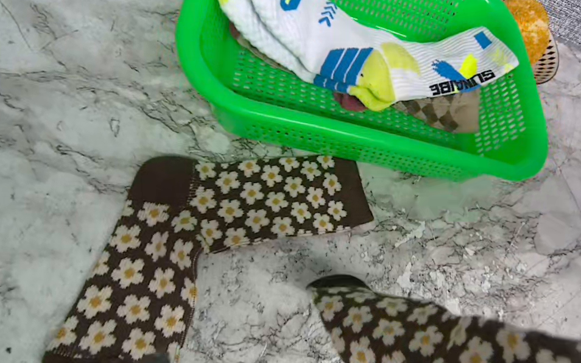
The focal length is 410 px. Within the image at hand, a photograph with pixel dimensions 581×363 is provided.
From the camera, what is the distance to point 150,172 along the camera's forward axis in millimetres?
362

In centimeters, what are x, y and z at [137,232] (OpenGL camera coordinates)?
(-11.3, -3.5, -34.6)

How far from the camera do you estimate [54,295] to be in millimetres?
321

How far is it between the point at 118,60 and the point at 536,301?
48.6cm

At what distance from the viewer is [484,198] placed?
46.1cm

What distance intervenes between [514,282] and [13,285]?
1.461 ft

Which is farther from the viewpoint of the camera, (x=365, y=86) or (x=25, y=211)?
(x=365, y=86)

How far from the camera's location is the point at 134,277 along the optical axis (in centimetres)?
33.5

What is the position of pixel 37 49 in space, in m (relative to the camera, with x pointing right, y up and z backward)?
(-0.210, 0.108, -0.384)

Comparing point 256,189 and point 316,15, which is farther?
point 316,15

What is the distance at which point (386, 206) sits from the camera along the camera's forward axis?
1.377 ft

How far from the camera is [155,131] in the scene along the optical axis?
0.39 m

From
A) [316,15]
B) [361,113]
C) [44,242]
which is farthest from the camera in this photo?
[361,113]

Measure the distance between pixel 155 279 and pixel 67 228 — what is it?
7.2 centimetres

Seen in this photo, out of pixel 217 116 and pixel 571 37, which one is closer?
pixel 217 116

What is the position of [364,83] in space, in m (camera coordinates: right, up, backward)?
(0.075, 0.091, -0.391)

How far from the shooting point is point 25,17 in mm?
392

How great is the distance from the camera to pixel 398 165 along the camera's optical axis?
1.366 feet

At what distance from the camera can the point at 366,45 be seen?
420 mm

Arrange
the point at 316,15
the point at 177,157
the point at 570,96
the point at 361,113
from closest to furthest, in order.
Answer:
the point at 177,157 < the point at 316,15 < the point at 361,113 < the point at 570,96

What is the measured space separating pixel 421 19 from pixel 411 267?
0.996 ft

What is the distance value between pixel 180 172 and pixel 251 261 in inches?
3.63

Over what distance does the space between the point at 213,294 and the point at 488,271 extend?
28.3 cm
